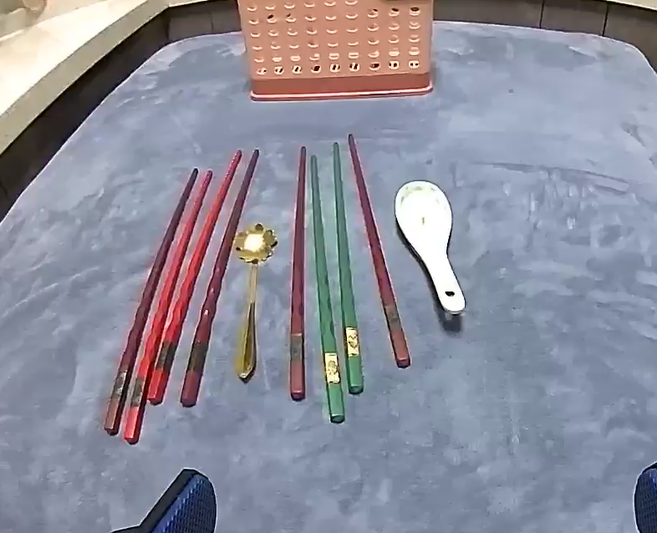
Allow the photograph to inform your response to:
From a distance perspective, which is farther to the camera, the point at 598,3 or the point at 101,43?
the point at 598,3

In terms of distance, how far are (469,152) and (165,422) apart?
310 millimetres

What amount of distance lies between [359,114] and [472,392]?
12.13 inches

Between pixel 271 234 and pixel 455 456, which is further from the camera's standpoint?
pixel 271 234

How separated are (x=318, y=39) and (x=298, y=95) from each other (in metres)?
0.07

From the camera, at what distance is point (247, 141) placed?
0.47m

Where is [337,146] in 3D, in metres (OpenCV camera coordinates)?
(0.005, -0.102, 0.434)

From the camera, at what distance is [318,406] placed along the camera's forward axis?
0.872ft

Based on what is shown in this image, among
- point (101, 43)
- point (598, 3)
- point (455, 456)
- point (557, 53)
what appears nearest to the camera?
point (455, 456)

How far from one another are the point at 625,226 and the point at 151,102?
515 millimetres

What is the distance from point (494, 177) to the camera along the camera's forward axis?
0.39 m

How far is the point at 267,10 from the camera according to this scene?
452 millimetres

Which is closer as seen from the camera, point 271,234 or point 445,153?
point 271,234

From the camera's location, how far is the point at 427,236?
1.092 feet

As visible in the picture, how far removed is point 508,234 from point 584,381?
12.4 cm

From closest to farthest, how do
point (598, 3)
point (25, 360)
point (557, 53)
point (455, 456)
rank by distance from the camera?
point (455, 456)
point (25, 360)
point (557, 53)
point (598, 3)

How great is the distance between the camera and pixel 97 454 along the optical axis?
0.26 meters

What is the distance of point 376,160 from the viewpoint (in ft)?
1.37

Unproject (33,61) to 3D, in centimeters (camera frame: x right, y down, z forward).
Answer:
(-45.7, -31.6, 64.7)

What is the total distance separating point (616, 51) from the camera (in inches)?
22.70

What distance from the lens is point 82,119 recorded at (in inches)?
26.87

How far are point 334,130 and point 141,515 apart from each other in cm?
35.1

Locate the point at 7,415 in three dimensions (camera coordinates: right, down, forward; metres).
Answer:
(-0.221, 0.089, 0.291)
